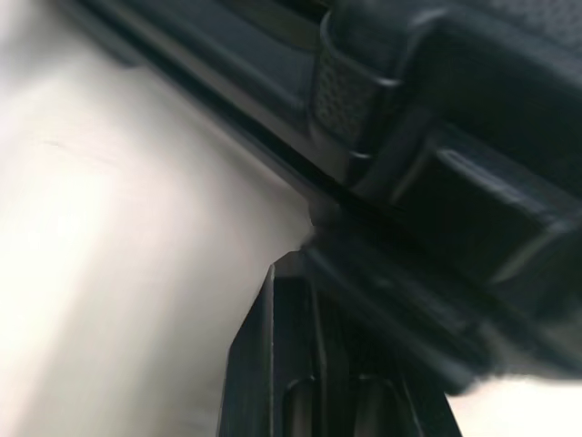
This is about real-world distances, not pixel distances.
**Question:** What is the distance between the spot at (395, 183) and the spot at (242, 91), measured point to point?
**Answer:** Approximately 32 millimeters

**Question:** what depth is the spot at (242, 91) at
**Answer:** Approximately 64 millimeters

**Question:** Can you tell me which is farther away, the spot at (395, 183) or the spot at (253, 180)?
**Answer:** The spot at (253, 180)

